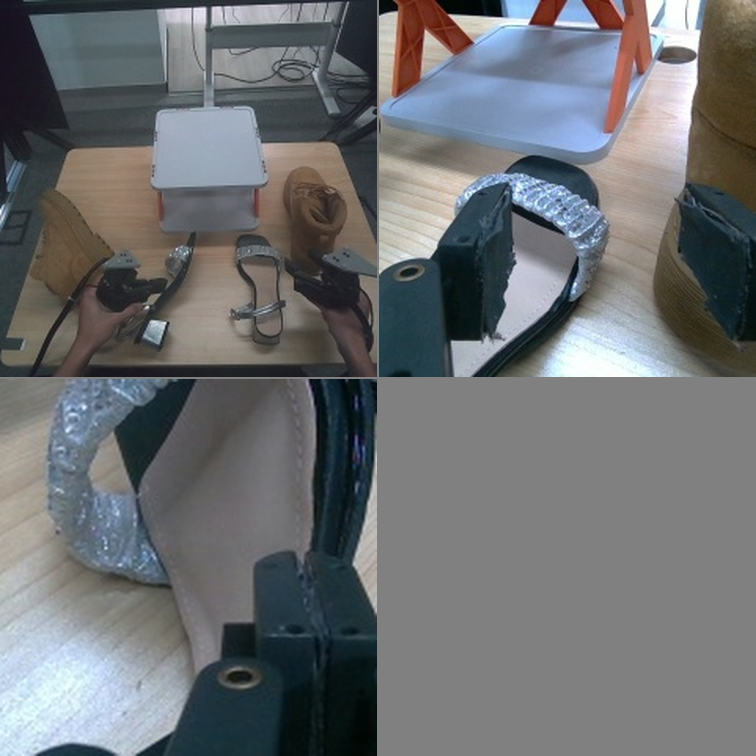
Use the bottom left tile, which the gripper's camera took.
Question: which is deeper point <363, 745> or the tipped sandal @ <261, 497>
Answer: The tipped sandal @ <261, 497>

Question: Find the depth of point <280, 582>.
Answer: Approximately 100 mm

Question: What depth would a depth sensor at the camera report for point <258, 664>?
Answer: Approximately 79 mm

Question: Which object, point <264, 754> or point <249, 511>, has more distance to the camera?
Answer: Point <249, 511>

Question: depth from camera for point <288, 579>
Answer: Approximately 100 mm

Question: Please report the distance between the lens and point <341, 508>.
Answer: Approximately 117 mm

